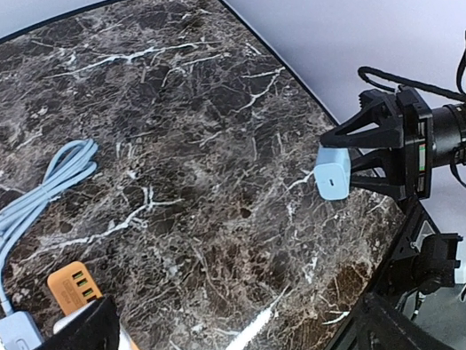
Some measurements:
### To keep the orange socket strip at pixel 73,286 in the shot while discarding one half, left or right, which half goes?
Right.

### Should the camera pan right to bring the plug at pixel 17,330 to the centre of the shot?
No.

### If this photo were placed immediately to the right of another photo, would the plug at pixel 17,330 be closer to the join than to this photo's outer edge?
Yes.

